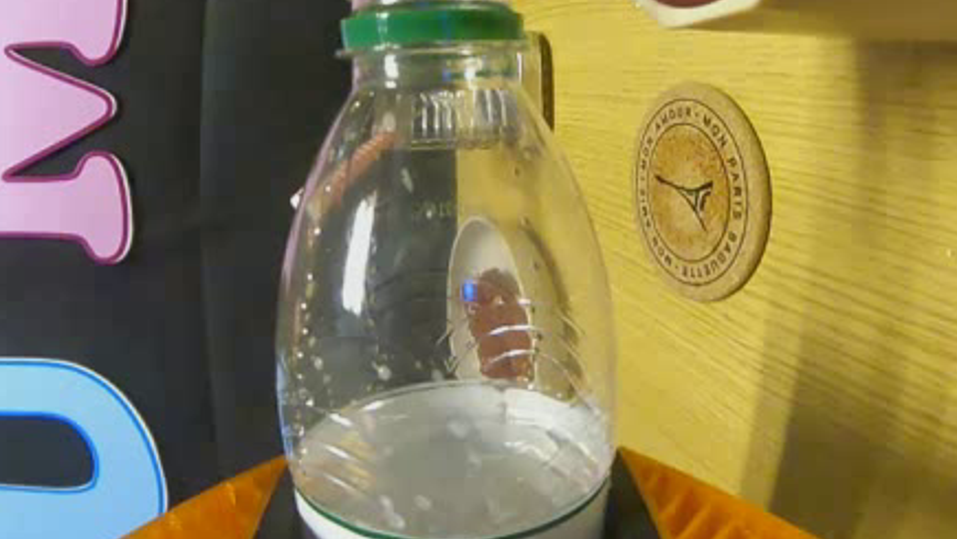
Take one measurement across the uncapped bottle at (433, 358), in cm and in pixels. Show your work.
Real size ≈ 5.5 cm
Endpoints: (278, 358), (612, 358)
Size in the image = 612 - 278 = 334 px
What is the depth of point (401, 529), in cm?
10.0
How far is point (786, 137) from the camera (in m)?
0.235
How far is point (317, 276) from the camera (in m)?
0.110
